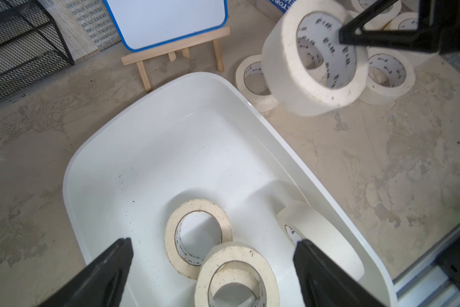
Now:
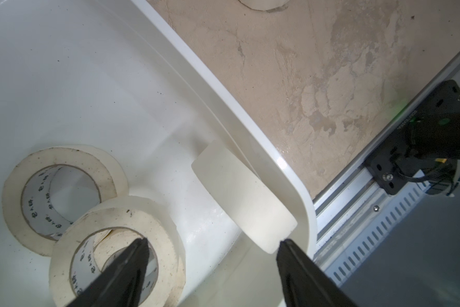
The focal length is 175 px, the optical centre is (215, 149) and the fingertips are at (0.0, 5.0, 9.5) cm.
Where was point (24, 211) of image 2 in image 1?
[175, 236]
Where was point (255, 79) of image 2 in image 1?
[327, 173]
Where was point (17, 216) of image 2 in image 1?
[171, 239]
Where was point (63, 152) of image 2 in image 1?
[205, 203]
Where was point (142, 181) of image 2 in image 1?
[241, 233]
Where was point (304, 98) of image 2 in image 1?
[368, 192]
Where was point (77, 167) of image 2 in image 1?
[211, 214]
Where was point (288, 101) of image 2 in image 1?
[354, 192]
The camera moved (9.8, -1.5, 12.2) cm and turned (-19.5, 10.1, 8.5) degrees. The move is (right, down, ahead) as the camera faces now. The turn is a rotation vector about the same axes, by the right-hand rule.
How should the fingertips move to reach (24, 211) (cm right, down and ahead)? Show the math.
Match in image 1: (175, 236)
Lens distortion: small
Without the rotation = (175, 236) rotated by (19.5, -10.1, -8.5) degrees = (156, 179)
Shift in x = 156 − 24 = 132 px
Pixels from centre = 156 − 215 = -59 px
Depth = (focal length × move right − pixels from centre × move ahead) ÷ shift = (175 × 9.8 − (-59) × 12.2) ÷ 132 = (1715 − (-719.8)) ÷ 132 = 2434.8 ÷ 132 = 18.4 cm
Right of the camera ≈ -20.2 cm
Down from the camera ≈ 6.2 cm
Offset = (right, down, depth) − fingertips = (-20.2, 6.2, 18.4) − (0.0, 5.0, 9.5) = (-20.2, 1.2, 8.9) cm
Would the fingertips close on that exact spot? no
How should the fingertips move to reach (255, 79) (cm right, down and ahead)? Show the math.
Match in image 1: (327, 173)
Lens distortion: small
Without the rotation = (327, 173) rotated by (19.5, -10.1, -8.5) degrees = (288, 100)
Shift in x = 288 − 255 = 33 px
Pixels from centre = 288 − 215 = 73 px
Depth = (focal length × move right − pixels from centre × move ahead) ÷ shift = (175 × 9.8 − 73 × 12.2) ÷ 33 = (1715 − 890.6) ÷ 33 = 824.4 ÷ 33 = 25.0 cm
Right of the camera ≈ 5.7 cm
Down from the camera ≈ -9.3 cm
Offset = (right, down, depth) − fingertips = (5.7, -9.3, 25.0) − (0.0, 5.0, 9.5) = (5.7, -14.3, 15.5) cm
Would the fingertips close on that exact spot? no
